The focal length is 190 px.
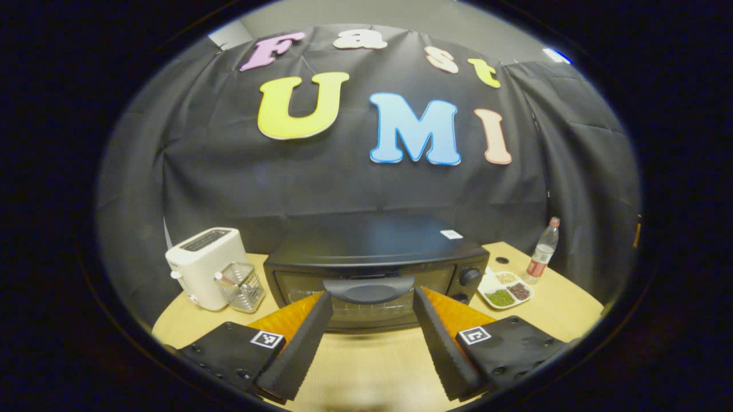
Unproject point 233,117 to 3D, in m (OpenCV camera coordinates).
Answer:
(-0.551, -0.431, 0.519)

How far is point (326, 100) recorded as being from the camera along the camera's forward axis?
0.57 meters

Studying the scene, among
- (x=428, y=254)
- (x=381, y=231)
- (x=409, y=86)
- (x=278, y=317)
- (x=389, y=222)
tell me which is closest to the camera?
(x=278, y=317)

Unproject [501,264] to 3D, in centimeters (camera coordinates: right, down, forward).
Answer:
(48.8, 22.9, 50.1)

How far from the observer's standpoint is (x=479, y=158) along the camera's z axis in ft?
2.14

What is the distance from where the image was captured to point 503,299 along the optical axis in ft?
1.06

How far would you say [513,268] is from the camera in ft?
1.51

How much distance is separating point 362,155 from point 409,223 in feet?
1.12

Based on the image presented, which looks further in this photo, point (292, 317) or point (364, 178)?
point (364, 178)

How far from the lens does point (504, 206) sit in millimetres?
677

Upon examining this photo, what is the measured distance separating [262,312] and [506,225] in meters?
1.02

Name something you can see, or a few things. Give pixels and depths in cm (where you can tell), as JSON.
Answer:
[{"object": "white toaster", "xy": [201, 266]}, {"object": "bottle", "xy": [541, 254]}, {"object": "wooden table", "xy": [366, 372]}, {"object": "wire basket", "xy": [240, 286]}, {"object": "black electric oven", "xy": [372, 260], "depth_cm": 25.1}]

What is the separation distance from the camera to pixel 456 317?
0.287 feet

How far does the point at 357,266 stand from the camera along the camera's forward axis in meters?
0.24

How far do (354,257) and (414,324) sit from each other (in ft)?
0.70

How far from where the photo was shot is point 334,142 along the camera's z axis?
1.979ft

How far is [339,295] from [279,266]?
10.1 centimetres

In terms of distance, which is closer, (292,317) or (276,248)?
(292,317)
